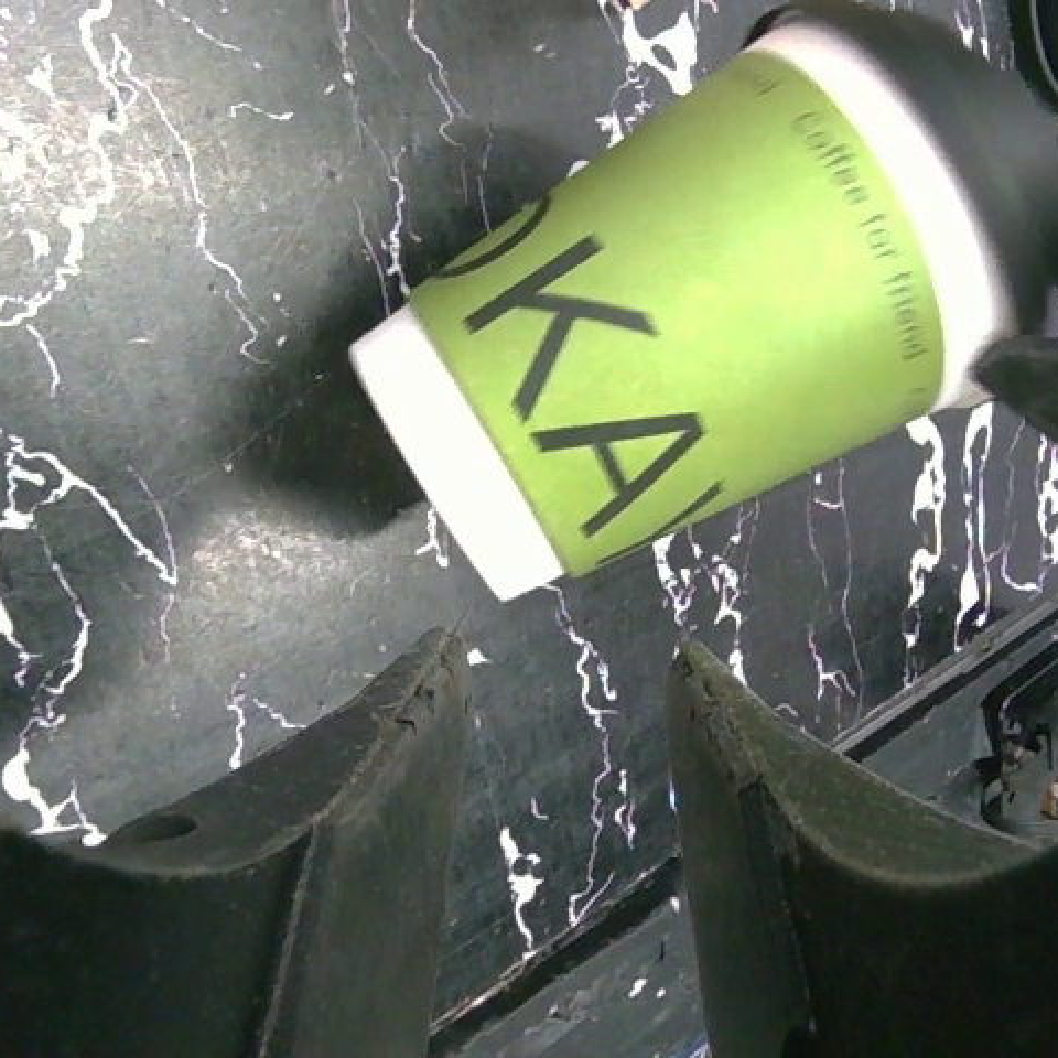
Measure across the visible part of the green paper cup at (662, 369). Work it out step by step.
Physical size ≈ 12.8 cm
Edge pixels: (451, 529), (1024, 95)
Size in the image = sqrt((1024 - 451)^2 + (529 - 95)^2) = 719 px
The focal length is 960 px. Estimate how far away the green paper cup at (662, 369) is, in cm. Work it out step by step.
Distance = focal length * physical size / size in the image = 960 * 12.8 / 719 = 17.1 cm
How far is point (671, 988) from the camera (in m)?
0.329
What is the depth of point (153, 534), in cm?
19.5
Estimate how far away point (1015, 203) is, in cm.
16.4
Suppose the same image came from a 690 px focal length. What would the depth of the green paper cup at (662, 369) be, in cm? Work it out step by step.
Distance = focal length * physical size / size in the image = 690 * 12.8 / 719 = 12.3 cm
